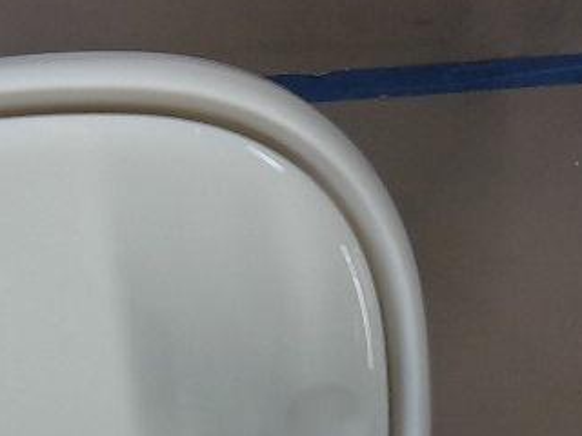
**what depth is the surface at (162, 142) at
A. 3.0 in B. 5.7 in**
B

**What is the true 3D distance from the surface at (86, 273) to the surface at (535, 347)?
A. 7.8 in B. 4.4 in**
A

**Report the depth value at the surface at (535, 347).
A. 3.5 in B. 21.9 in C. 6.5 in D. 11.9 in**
D

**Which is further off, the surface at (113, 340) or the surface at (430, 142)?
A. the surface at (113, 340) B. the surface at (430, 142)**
B

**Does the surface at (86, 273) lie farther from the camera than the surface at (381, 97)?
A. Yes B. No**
B

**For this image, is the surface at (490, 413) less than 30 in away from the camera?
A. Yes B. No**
A

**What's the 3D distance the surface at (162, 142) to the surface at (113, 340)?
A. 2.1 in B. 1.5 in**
B

